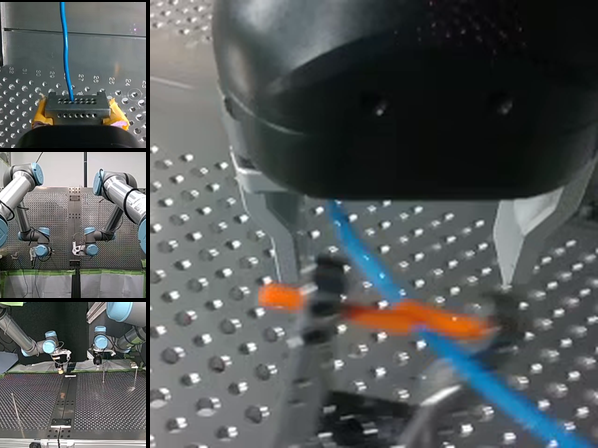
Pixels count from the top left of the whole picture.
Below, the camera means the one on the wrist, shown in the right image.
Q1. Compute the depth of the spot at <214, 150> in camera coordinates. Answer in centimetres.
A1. 34.2 centimetres

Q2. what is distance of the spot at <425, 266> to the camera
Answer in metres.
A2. 0.315 metres

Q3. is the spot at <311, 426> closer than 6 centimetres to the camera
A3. nope

